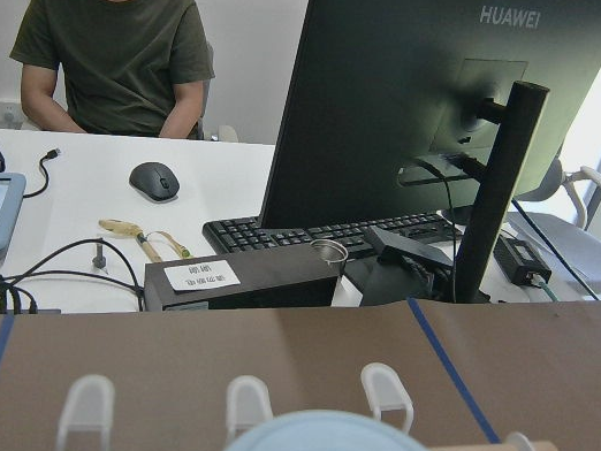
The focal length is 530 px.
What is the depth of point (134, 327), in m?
0.486
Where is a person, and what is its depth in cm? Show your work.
Location: (116, 29)
Edges: (23, 18), (203, 28)
Span in the image = sqrt((203 - 23)^2 + (28 - 18)^2) = 180 px
Real span ≈ 47.2 cm
Depth = focal length * real span / span in the image = 530 * 47.2 / 180 = 139.0 cm
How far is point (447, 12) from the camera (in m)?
0.561
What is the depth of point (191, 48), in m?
1.435
